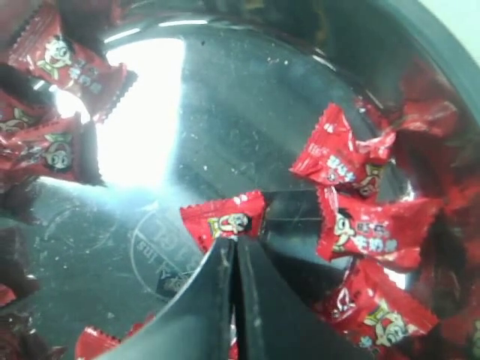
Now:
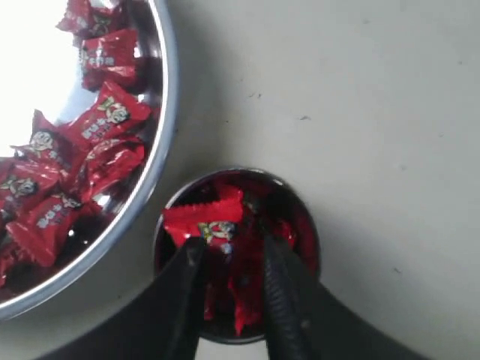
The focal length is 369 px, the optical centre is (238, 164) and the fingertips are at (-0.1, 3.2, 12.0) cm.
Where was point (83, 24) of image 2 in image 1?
[347, 175]
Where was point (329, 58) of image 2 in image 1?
out of view
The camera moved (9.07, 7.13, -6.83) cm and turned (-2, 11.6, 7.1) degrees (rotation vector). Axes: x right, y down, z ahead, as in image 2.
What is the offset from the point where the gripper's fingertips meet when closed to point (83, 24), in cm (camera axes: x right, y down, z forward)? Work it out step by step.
In image 1: (347, 175)
Lens distortion: small
With the camera's turn undone = (347, 175) rotated by (2, -11.6, -7.1) degrees = (269, 153)
Shift in x = 269 − 83 = 186 px
Pixels from centre = 269 − 238 = 31 px
Depth = (focal length × move right − pixels from centre × move ahead) ÷ shift = (369 × 9.07 − 31 × (-6.83)) ÷ 186 = (3346.83 − (-211.73)) ÷ 186 = 3558.56 ÷ 186 = 19.1 cm
Right of the camera ≈ -7.9 cm
Down from the camera ≈ -7.1 cm
From the fingertips = (right, down, depth) − fingertips = (-7.9, -7.1, 19.1) − (-0.1, 3.2, 12.0) = (-7.8, -10.3, 7.1) cm
Would closing now pinch that exact spot? no
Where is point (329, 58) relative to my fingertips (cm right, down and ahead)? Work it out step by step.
In image 1: out of view, so can't triangulate
Estimated depth ≈ 22.7 cm
Right of the camera ≈ 5.5 cm
Down from the camera ≈ -6.4 cm
From the fingertips = (right, down, depth) − fingertips = (5.5, -6.4, 22.7) − (-0.1, 3.2, 12.0) = (5.6, -9.6, 10.7) cm
Would closing now pinch that exact spot? no
